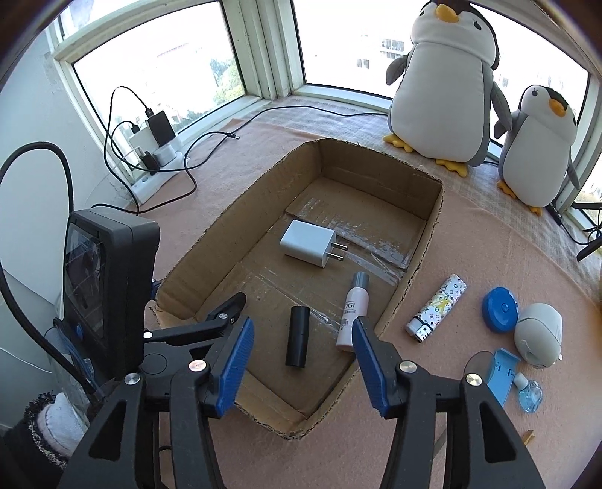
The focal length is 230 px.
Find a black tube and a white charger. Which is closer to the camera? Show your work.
Black tube: at (297, 336), depth ≈ 18.7 cm
White charger: at (309, 243), depth ≈ 22.2 cm
Comparison: 18.7 < 22.2
Closer: black tube
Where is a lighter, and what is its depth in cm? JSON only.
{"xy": [438, 307], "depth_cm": 18.8}
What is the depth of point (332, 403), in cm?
12.0
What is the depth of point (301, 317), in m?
0.19
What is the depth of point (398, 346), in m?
0.19
